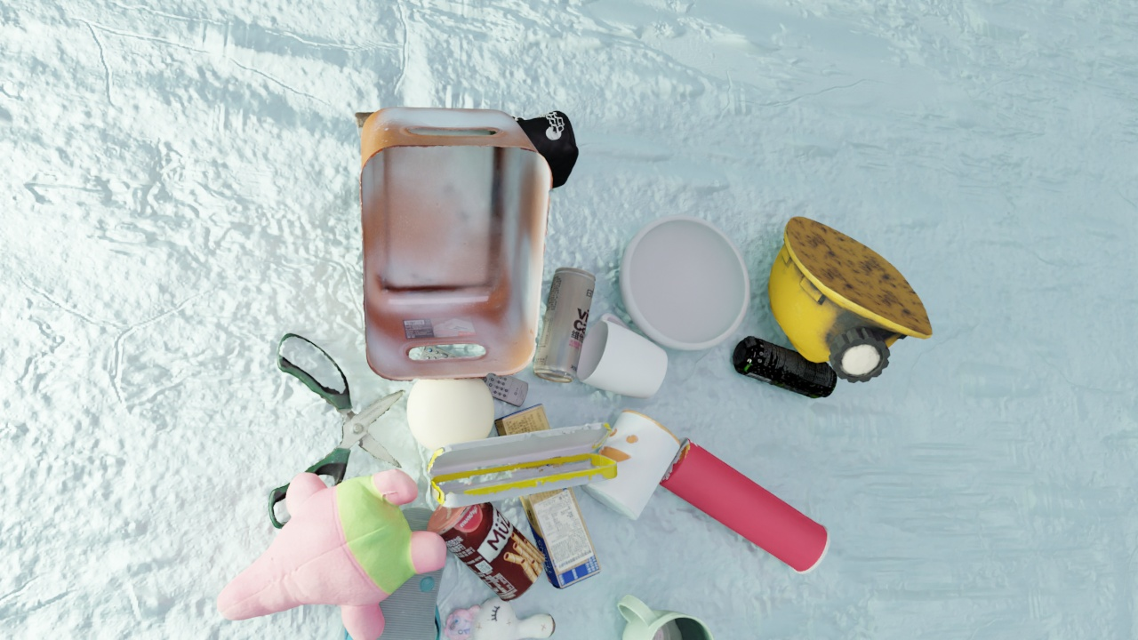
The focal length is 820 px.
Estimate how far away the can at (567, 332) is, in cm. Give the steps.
Edges: (577, 268), (551, 381)
Actual size parallel to the image plane ≈ 14.2 cm
Apparent size = √((577 - 551)² + (381 - 268)²) = 116 px
Distance = focal length · actual size / apparent size = 820 · 14.2 / 116 = 100.4 cm
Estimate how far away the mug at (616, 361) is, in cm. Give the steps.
Edges: (582, 344), (666, 372)
Actual size parallel to the image plane ≈ 11.0 cm
Apparent size = √((666 - 582)² + (372 - 344)²) = 89 px
Distance = focal length · actual size / apparent size = 820 · 11.0 / 89 = 101.3 cm
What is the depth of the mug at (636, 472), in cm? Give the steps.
Edges: (655, 420), (607, 506)
Actual size parallel to the image plane ≈ 11.8 cm
Apparent size = √((655 - 607)² + (506 - 420)²) = 98 px
Distance = focal length · actual size / apparent size = 820 · 11.8 / 98 = 98.7 cm
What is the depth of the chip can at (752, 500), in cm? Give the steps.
Edges: (672, 462), (822, 556)
Actual size parallel to the image plane ≈ 22.1 cm
Apparent size = √((822 - 672)² + (556 - 462)²) = 177 px
Distance = focal length · actual size / apparent size = 820 · 22.1 / 177 = 102.4 cm
